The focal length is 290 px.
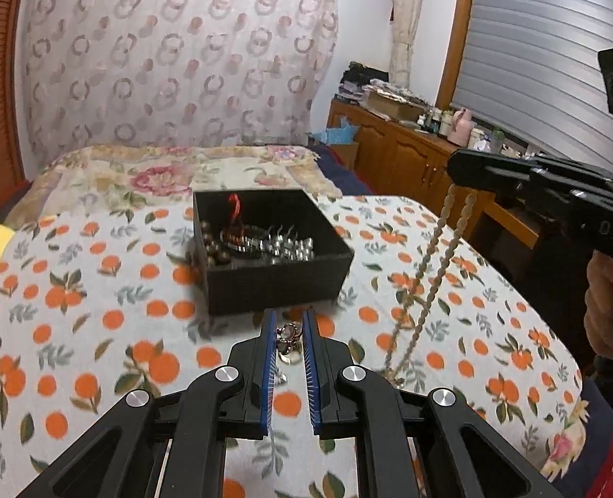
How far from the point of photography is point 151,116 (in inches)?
65.03

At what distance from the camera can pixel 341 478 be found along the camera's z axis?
14.8 cm

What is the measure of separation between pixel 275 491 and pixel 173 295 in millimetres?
186

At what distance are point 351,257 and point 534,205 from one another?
0.166m

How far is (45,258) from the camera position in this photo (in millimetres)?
229

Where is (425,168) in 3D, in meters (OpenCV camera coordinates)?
(0.687, -0.458, 1.523)

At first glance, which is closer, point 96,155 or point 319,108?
point 96,155

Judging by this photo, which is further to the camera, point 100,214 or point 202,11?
point 202,11

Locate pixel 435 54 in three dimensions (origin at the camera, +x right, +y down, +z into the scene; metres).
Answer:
(0.975, -1.421, 1.642)

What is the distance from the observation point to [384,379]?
7.7cm

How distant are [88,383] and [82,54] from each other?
6.881ft

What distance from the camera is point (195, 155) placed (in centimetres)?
123.3

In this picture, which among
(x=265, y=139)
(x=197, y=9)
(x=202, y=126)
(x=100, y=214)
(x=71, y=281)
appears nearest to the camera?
(x=71, y=281)

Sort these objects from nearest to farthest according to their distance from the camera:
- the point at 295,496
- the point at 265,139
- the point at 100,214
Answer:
the point at 295,496
the point at 100,214
the point at 265,139

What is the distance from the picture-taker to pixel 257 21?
154.5 centimetres

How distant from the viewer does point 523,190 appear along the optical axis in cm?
10.7

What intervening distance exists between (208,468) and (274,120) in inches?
89.71

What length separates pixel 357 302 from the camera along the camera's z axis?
0.289 m

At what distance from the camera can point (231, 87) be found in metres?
1.794

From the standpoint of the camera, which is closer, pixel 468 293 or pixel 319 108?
pixel 468 293

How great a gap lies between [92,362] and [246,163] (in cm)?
120.0

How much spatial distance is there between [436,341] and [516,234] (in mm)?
1167

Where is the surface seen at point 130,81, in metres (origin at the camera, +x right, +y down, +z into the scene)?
(-1.149, -1.115, 1.427)
